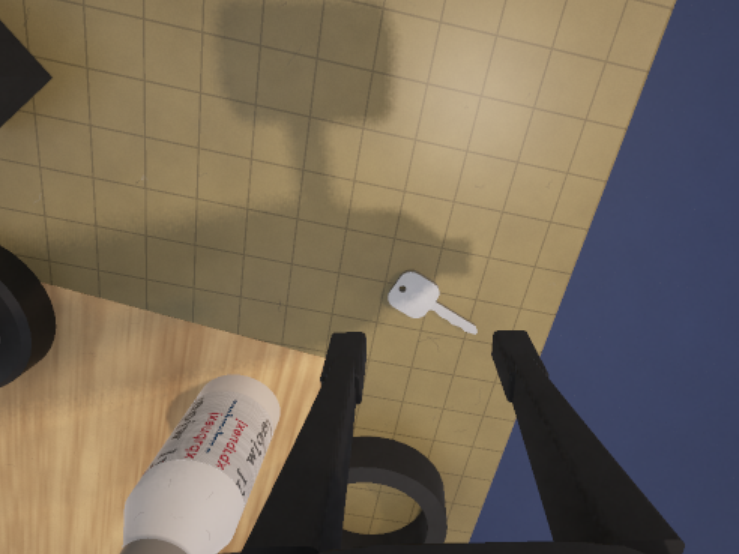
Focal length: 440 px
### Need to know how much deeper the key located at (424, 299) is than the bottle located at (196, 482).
3.3 centimeters.

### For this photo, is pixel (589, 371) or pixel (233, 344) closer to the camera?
Pixel (233, 344).

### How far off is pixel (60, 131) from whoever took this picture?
21.7 centimeters.

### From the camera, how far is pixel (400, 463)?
26.1 centimeters.

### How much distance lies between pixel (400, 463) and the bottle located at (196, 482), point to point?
11.4 centimeters.

